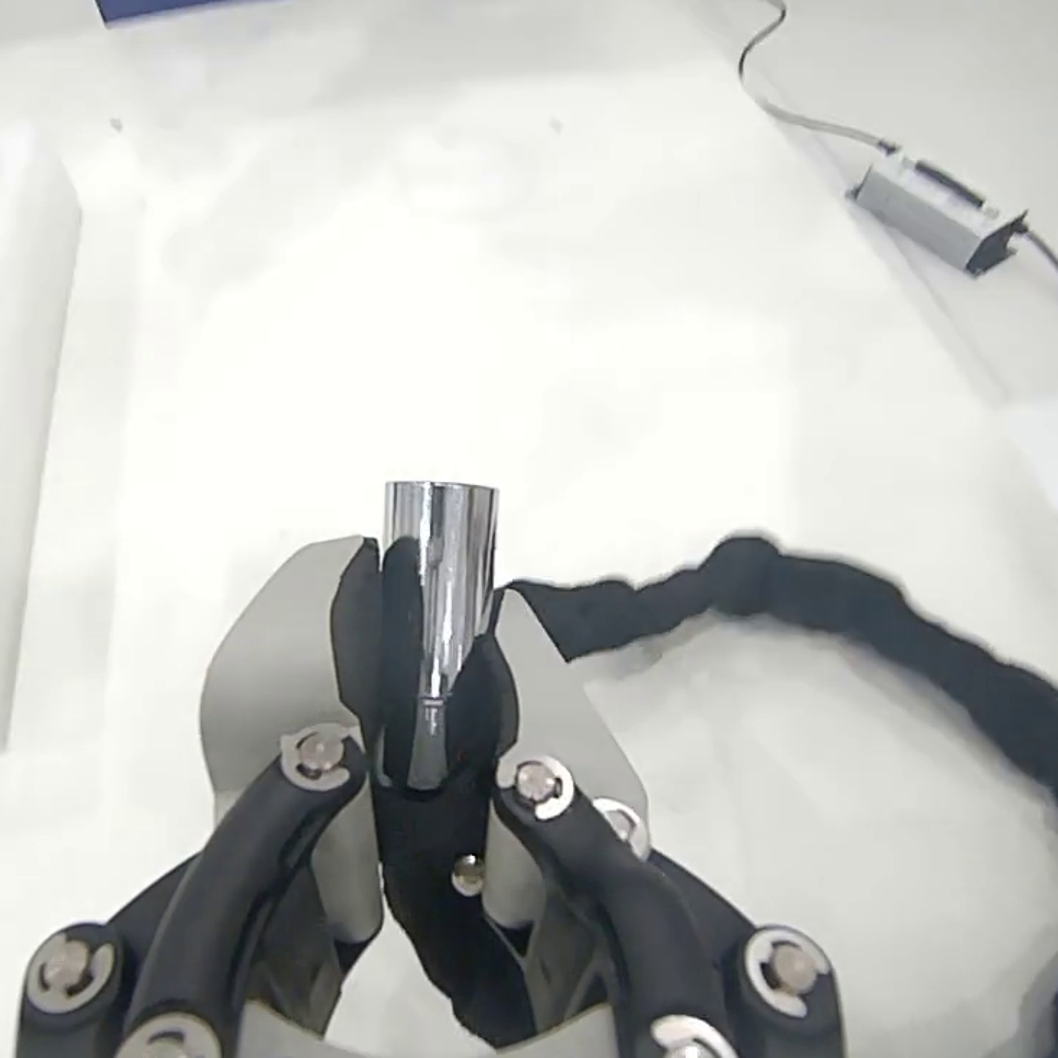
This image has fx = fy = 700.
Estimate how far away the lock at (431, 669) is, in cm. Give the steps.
Actual size ≈ 5.3 cm
Edges: (425, 790), (442, 483)
Size in pixels = √((442 - 425)² + (790 - 483)²) = 307 px
Depth = focal length × actual size / size in pixels = 700 × 5.3 / 307 = 12.1 cm
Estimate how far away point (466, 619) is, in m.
0.120
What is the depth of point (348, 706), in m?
0.100
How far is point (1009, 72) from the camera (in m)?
1.466
